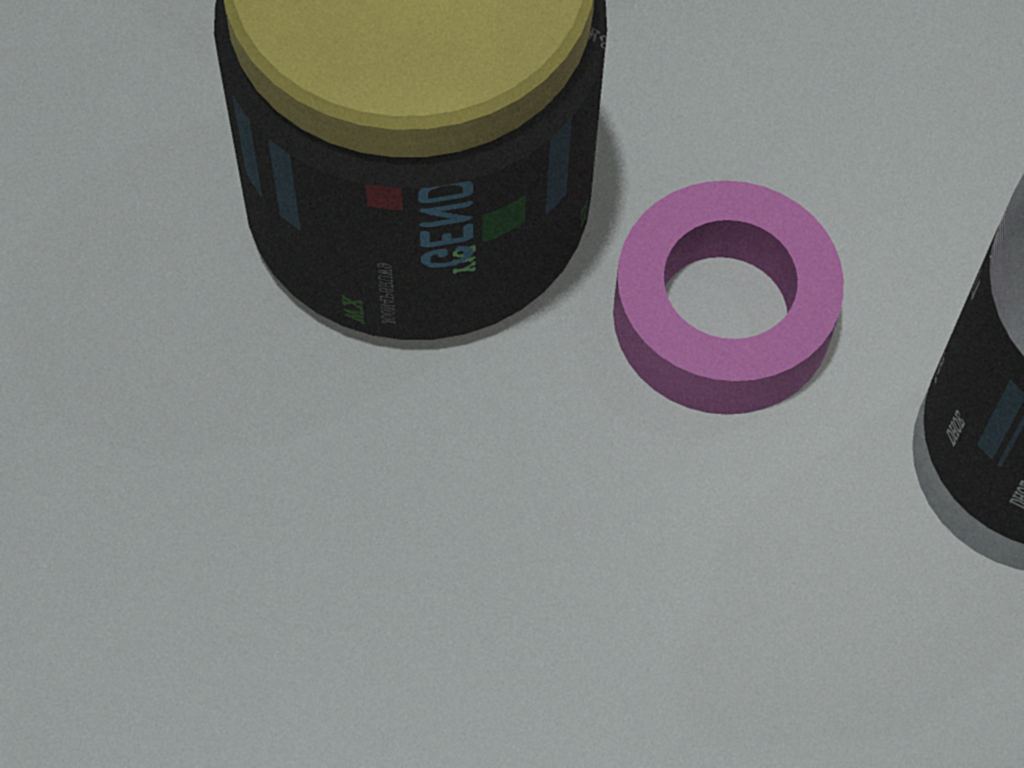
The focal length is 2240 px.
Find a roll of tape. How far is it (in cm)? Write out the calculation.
Position in the image: (750, 239)
Opposite edges: (698, 410), (754, 184)
Apparent span = √((754 - 698)² + (410 - 184)²) = 233 px
True span ≈ 5.7 cm
Depth = focal length × true span / apparent span = 2240 × 5.7 / 233 = 54.8 cm
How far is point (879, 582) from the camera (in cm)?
52.3
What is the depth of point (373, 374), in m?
0.544
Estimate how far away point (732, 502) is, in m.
0.531
